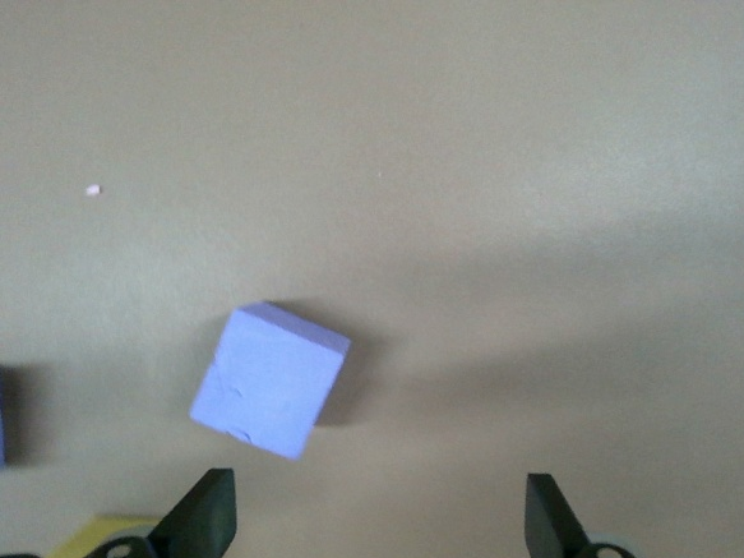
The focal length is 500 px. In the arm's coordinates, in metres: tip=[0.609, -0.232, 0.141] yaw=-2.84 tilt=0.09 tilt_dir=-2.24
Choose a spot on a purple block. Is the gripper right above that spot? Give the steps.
Purple block: pixel (269, 379)
Spot straight below the gripper: (379, 403)
Gap right in the image ≈ -0.054 m
Gap up in the image ≈ 0.026 m
Image right, in the arm's axes = (cos(yaw), sin(yaw)) = (cos(-2.84), sin(-2.84)) = (-0.955, -0.297)
Image up, in the arm's axes = (-sin(yaw), cos(yaw)) = (0.297, -0.955)
Move = gap right * image right + gap up * image up = -0.054 * (-0.955, -0.297) + 0.026 * (0.297, -0.955) = (0.059, -0.009) m
New position = tip + move = (0.609, -0.232) + (0.059, -0.009) = (0.668, -0.241) m
Distance to move = sqrt(0.059^2 + (-0.009)^2) = 0.060 m
Lined up (within 0.02 m)? 0.060 >= 0.02, so no
